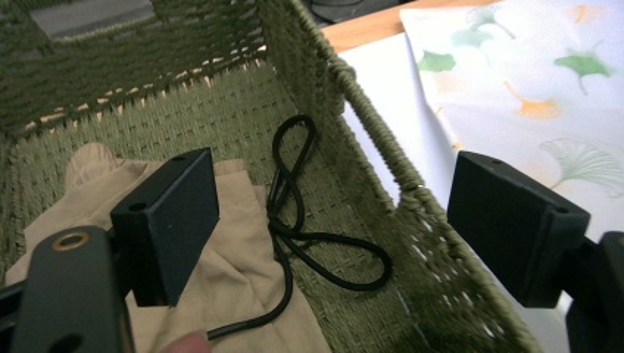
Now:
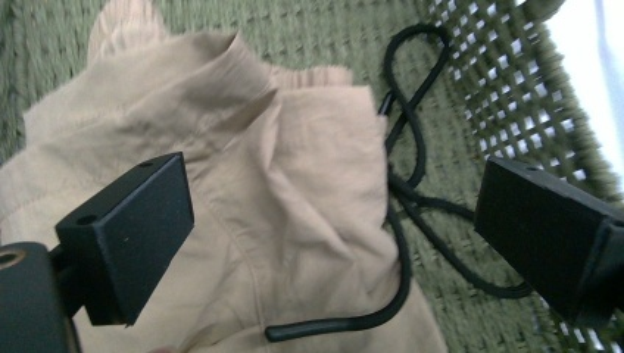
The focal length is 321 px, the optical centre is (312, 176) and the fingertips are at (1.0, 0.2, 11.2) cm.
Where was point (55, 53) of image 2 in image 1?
[41, 183]
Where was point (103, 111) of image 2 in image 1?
[77, 218]
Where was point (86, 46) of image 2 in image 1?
[63, 175]
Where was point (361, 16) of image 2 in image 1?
[256, 118]
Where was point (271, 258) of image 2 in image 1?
[201, 295]
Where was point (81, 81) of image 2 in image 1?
[62, 203]
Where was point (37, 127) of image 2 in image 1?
[34, 236]
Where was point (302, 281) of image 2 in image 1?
[218, 304]
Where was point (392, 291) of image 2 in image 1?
[280, 297]
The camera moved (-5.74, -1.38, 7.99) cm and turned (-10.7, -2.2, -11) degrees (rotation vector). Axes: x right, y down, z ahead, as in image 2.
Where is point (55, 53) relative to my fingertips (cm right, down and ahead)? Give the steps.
Same point in image 1: (41, 183)
Lens distortion: small
Without the rotation = (41, 183) rotated by (10.7, 2.2, 11) degrees = (64, 73)
Shift in y = 73 - 53 = 20 px
Pixels from centre = 73 - 176 = -103 px
Depth = (focal length * move down - pixels from centre * move ahead) / shift = (321 * (-1.38) - (-103) * 7.99) / 20 = (-442.98 - (-822.97)) / 20 = 379.99 / 20 = 19.0 cm
Right of the camera ≈ -15.4 cm
Down from the camera ≈ -7.4 cm
Offset = (right, down, depth) - fingertips = (-15.4, -7.4, 19.0) - (1.0, 0.2, 11.2) = (-16.4, -7.6, 7.8) cm
Is that point where the fingertips would close? no
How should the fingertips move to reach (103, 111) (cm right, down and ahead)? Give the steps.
Same point in image 1: (77, 218)
Lens distortion: small
Without the rotation = (77, 218) rotated by (10.7, 2.2, 11) degrees = (96, 114)
Shift in x = 96 - 103 = -7 px, too small to triangulate
Depth by eye ≈ 11.7 cm
Right of the camera = (x - centre x) * depth / focal length = (103 - 312) * 11.7 / 321 = -7.6 cm
Down from the camera = (y - centre y) * depth / focal length = (111 - 176) * 11.7 / 321 = -2.4 cm
Offset = (right, down, depth) - fingertips = (-7.6, -2.4, 11.7) - (1.0, 0.2, 11.2) = (-8.6, -2.6, 0.5) cm
Is that point where the fingertips would close? no
